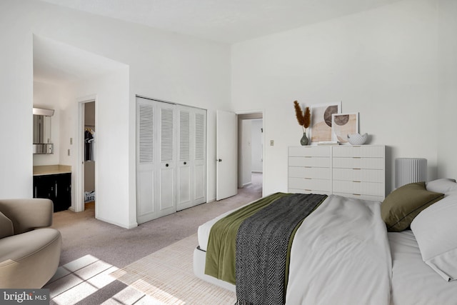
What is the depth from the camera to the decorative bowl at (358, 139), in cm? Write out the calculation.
Edges: (347, 139), (367, 138)
Physical size across the line of sight ≈ 33.7 cm
Size in the image = √((367 − 347)² + (139 − 138)²) = 20 px
Focal length ≈ 240 px
Distance from the camera = focal length × physical size / size in the image = 240 × 33.7 / 20 = 404.4 cm
